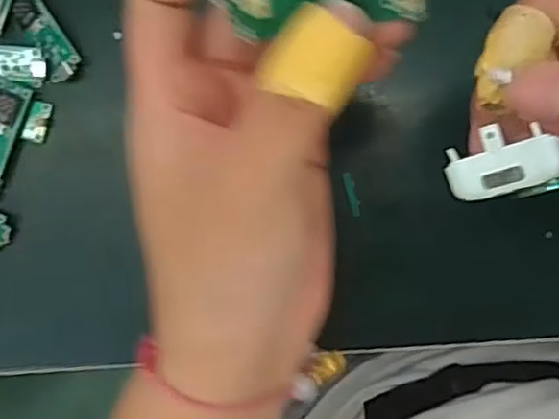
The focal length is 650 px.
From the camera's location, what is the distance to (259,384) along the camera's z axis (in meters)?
0.20

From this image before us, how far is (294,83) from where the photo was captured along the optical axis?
15.8 centimetres

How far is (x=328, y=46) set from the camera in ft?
0.51

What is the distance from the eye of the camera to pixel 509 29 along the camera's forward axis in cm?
16.0

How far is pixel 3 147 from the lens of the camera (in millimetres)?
296

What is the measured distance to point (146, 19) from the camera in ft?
0.60

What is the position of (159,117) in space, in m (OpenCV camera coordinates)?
(-0.033, -0.026, 0.179)

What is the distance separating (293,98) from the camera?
159 millimetres

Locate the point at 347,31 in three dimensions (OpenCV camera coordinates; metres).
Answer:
(0.016, -0.044, 0.156)

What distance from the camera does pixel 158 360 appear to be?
0.650 feet

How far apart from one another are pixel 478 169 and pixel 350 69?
0.04 metres

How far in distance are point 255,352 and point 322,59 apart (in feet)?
0.28

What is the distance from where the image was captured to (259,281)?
6.96 inches

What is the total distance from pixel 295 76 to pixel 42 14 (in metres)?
0.18

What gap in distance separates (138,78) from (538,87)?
106 millimetres

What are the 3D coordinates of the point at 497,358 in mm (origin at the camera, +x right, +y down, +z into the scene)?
(118, 80, 371)
